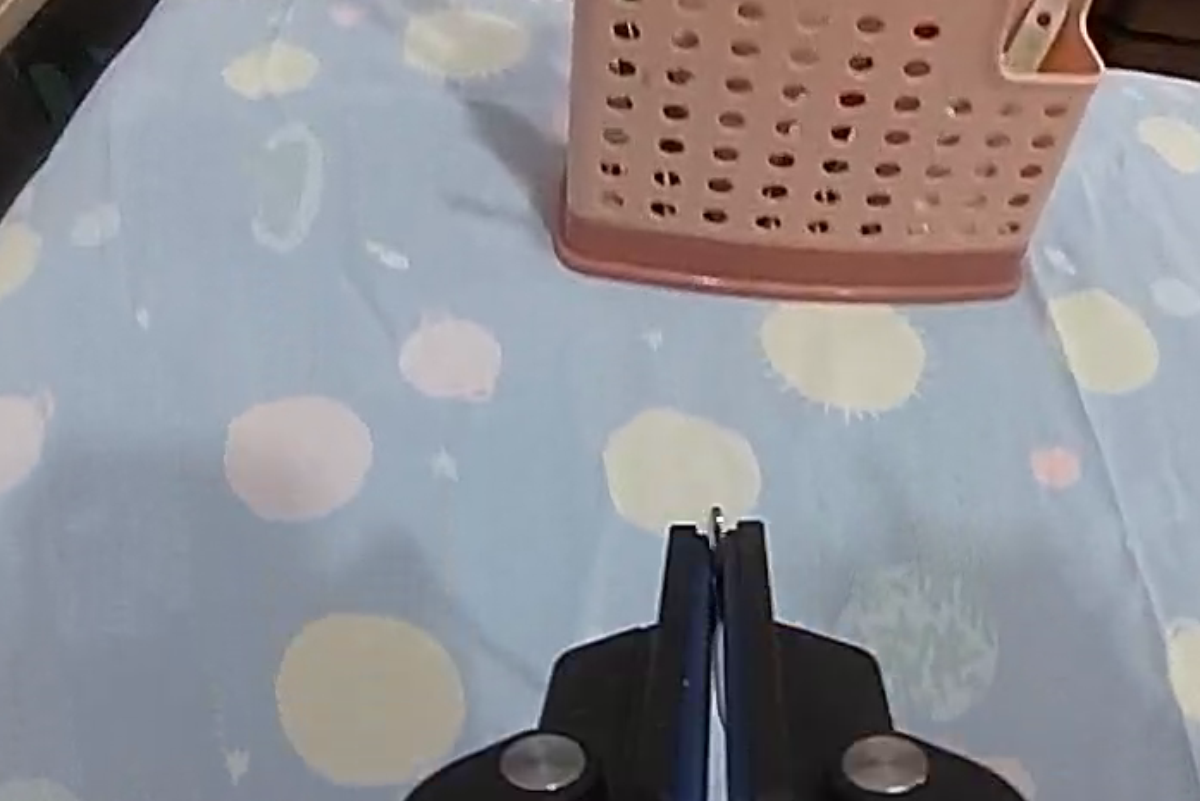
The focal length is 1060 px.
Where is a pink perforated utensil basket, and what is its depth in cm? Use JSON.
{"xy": [797, 104], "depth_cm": 34.5}
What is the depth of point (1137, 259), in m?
0.443
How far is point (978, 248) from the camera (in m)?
0.400
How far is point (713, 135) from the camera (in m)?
0.355
